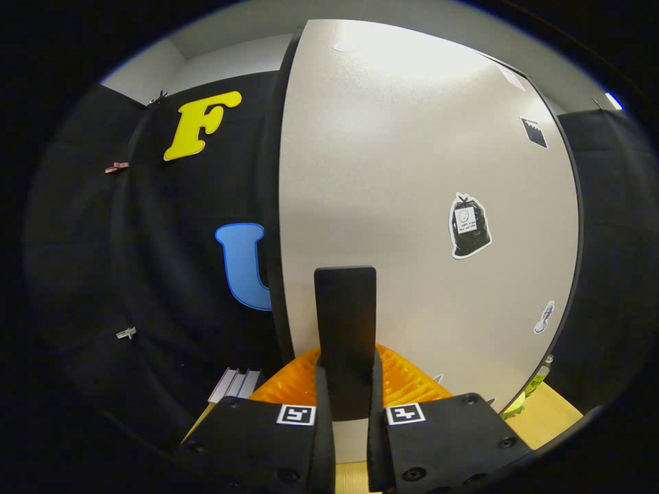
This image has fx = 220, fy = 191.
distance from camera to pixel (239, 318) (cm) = 60.9
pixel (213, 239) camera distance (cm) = 59.4
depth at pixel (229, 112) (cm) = 57.9
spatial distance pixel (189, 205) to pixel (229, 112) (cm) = 38.5
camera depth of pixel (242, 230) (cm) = 58.4
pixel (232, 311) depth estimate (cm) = 60.6
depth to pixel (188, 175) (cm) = 57.6
